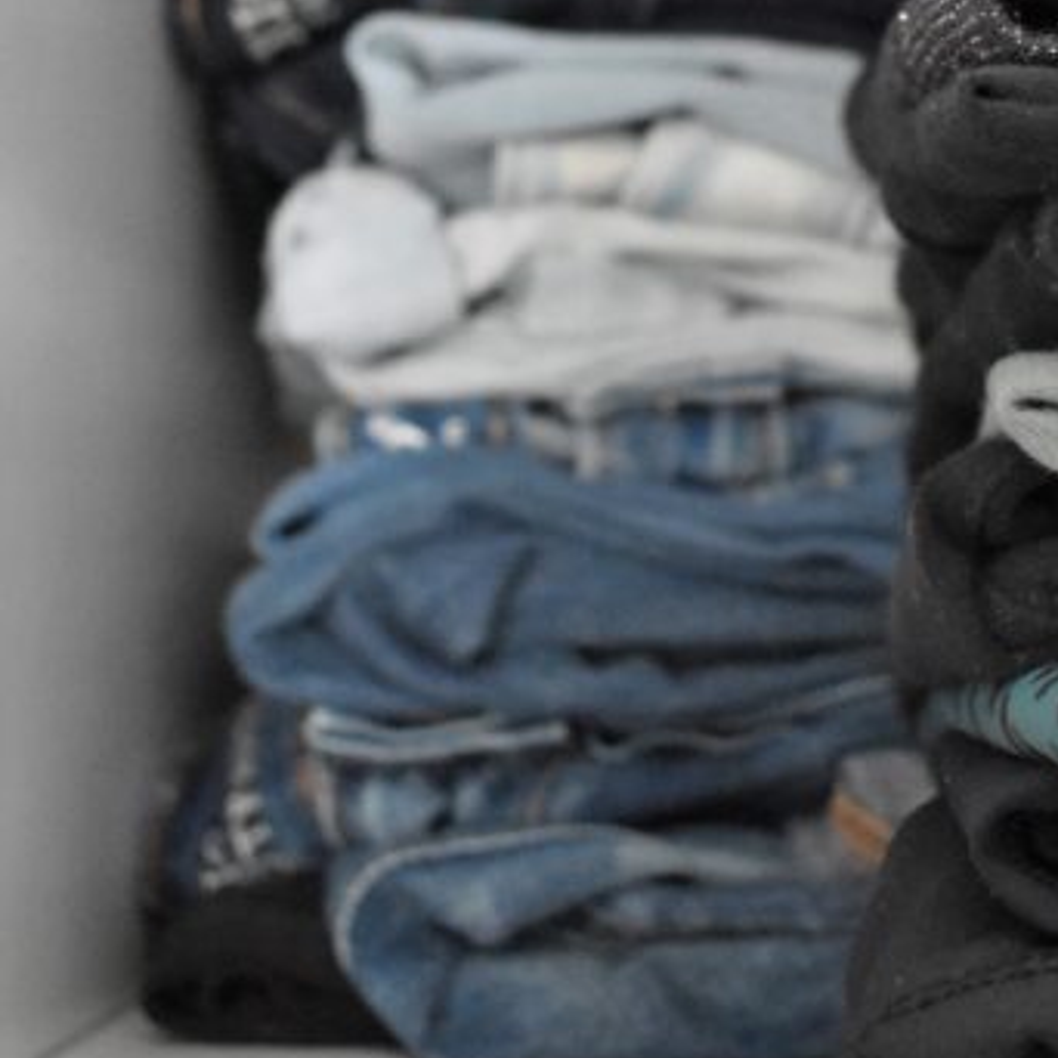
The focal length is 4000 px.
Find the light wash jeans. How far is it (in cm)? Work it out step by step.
Pixel: (561, 589)
Edges: (233, 595), (886, 589)
Apparent size = √((886 − 233)² + (595 − 589)²) = 653 px
Actual size ≈ 12.5 cm
Depth = focal length × actual size ÷ apparent size = 4000 × 12.5 ÷ 653 = 76.6 cm
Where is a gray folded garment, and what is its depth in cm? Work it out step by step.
Pixel: (614, 91)
Edges: (354, 78), (846, 146)
Apparent size = √((846 − 354)² + (146 − 78)²) = 497 px
Actual size ≈ 9.9 cm
Depth = focal length × actual size ÷ apparent size = 4000 × 9.9 ÷ 497 = 79.7 cm
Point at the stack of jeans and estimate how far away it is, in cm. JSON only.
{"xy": [552, 153], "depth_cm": 79.3}
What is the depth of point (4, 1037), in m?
0.71
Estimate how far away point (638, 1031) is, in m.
0.74
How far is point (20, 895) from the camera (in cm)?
71.6
